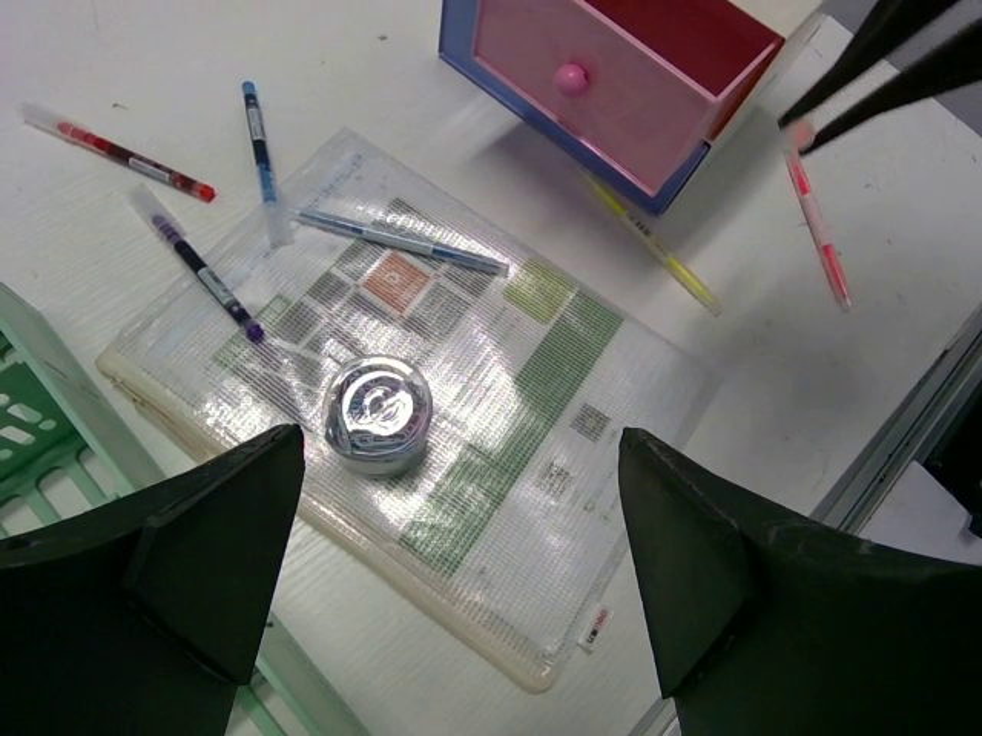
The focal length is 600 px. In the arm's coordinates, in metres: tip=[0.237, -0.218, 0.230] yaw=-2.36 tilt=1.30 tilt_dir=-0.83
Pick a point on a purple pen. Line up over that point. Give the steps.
Purple pen: pixel (201, 266)
Spot straight below the gripper: (409, 552)
Offset right in the image ≈ -0.143 m
Offset up in the image ≈ 0.170 m
Image right, in the arm's axes = (cos(yaw), sin(yaw)) = (cos(-2.36), sin(-2.36)) = (-0.710, -0.704)
Image up, in the arm's axes = (-sin(yaw), cos(yaw)) = (0.704, -0.710)
Move = offset right × image right + offset up × image up = -0.143 × (-0.710, -0.704) + 0.170 × (0.704, -0.710) = (0.221, -0.020) m
New position = tip + move = (0.237, -0.218) + (0.221, -0.020) = (0.458, -0.238) m
Length of the move = √(0.221² + (-0.020)²) = 0.222 m
Lined up to begin with (within 0.02 m)? 0.222 ≥ 0.02, so no
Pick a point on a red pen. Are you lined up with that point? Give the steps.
Red pen: pixel (115, 149)
Spot straight below the gripper: (409, 552)
Offset right in the image ≈ -0.215 m
Offset up in the image ≈ 0.257 m
Image right, in the arm's axes = (cos(yaw), sin(yaw)) = (cos(-2.36), sin(-2.36)) = (-0.710, -0.704)
Image up, in the arm's axes = (-sin(yaw), cos(yaw)) = (0.704, -0.710)
Move = offset right × image right + offset up × image up = -0.215 × (-0.710, -0.704) + 0.257 × (0.704, -0.710) = (0.334, -0.031) m
New position = tip + move = (0.237, -0.218) + (0.334, -0.031) = (0.571, -0.249) m
Length of the move = √(0.334² + (-0.031)²) = 0.335 m
Lined up (within 0.02 m)? 0.335 ≥ 0.02, so no
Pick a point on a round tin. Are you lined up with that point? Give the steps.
Round tin: pixel (379, 411)
Spot straight below the gripper: (409, 552)
Offset right in the image ≈ -0.021 m
Offset up in the image ≈ 0.066 m
Image right, in the arm's axes = (cos(yaw), sin(yaw)) = (cos(-2.36), sin(-2.36)) = (-0.710, -0.704)
Image up, in the arm's axes = (-sin(yaw), cos(yaw)) = (0.704, -0.710)
Move = offset right × image right + offset up × image up = -0.021 × (-0.710, -0.704) + 0.066 × (0.704, -0.710) = (0.061, -0.032) m
New position = tip + move = (0.237, -0.218) + (0.061, -0.032) = (0.298, -0.250) m
Length of the move = √(0.061² + (-0.032)²) = 0.069 m
Lined up (within 0.02 m)? 0.069 ≥ 0.02, so no
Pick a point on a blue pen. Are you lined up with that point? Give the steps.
Blue pen: pixel (258, 138)
Spot straight below the gripper: (409, 552)
Offset right in the image ≈ -0.123 m
Offset up in the image ≈ 0.275 m
Image right, in the arm's axes = (cos(yaw), sin(yaw)) = (cos(-2.36), sin(-2.36)) = (-0.710, -0.704)
Image up, in the arm's axes = (-sin(yaw), cos(yaw)) = (0.704, -0.710)
Move = offset right × image right + offset up × image up = -0.123 × (-0.710, -0.704) + 0.275 × (0.704, -0.710) = (0.281, -0.109) m
New position = tip + move = (0.237, -0.218) + (0.281, -0.109) = (0.518, -0.327) m
Length of the move = √(0.281² + (-0.109)²) = 0.301 m
Lined up (within 0.02 m)? 0.301 ≥ 0.02, so no
